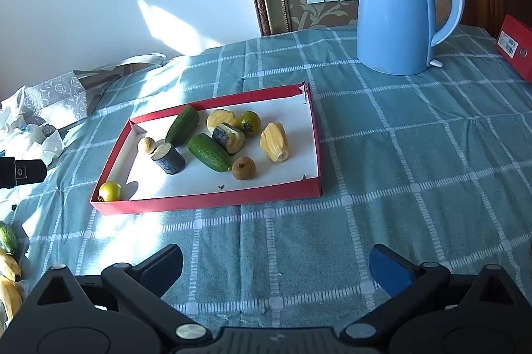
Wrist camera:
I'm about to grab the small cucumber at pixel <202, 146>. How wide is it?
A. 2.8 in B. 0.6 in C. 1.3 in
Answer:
C
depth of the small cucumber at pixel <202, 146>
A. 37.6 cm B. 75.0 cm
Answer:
A
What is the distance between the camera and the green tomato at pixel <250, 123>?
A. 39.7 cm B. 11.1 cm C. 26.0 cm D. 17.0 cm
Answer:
A
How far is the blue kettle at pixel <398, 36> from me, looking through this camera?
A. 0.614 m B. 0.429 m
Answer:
B
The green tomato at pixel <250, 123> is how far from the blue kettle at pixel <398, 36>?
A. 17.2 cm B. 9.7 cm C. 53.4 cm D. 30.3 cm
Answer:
D
